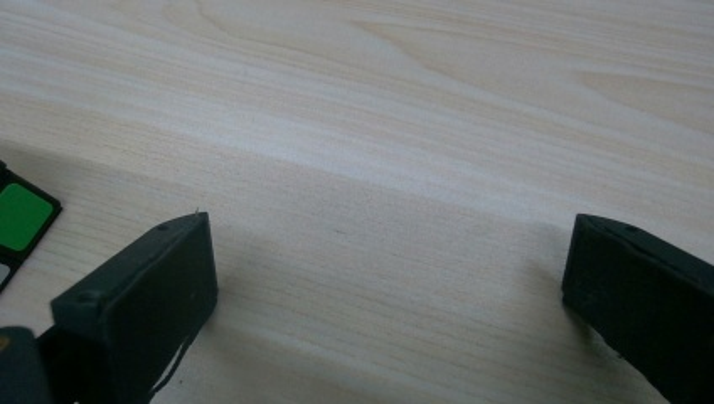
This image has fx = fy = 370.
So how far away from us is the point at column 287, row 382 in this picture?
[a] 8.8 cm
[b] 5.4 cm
a
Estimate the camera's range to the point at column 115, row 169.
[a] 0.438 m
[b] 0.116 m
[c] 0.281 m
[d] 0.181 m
b
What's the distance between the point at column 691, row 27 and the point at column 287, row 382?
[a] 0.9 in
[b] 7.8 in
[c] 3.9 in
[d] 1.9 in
b
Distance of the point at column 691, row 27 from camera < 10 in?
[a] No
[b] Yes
b
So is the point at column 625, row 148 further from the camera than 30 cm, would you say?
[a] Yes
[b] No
b
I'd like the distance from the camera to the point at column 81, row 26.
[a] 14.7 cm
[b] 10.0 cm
a
